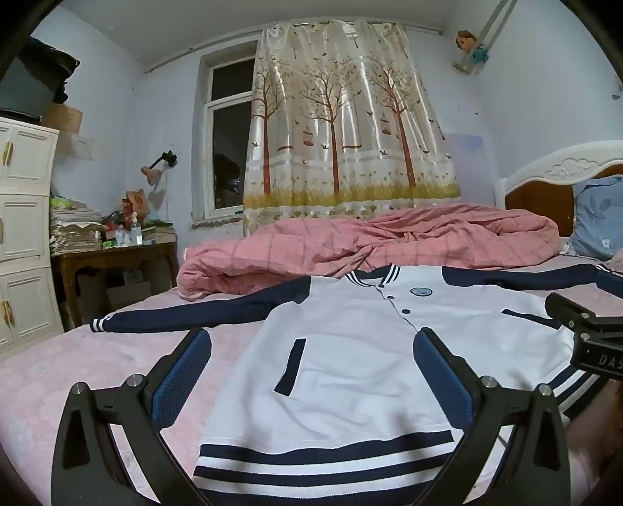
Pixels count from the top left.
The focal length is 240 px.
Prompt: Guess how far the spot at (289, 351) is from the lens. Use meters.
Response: About 0.334 m.

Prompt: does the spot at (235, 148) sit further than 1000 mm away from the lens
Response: Yes.

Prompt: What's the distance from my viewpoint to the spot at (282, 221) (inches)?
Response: About 39.6 in.

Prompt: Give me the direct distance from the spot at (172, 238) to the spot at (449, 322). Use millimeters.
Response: About 1644 mm.

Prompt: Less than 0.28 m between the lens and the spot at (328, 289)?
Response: No.

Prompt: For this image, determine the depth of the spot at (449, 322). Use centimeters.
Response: About 35.6 cm.

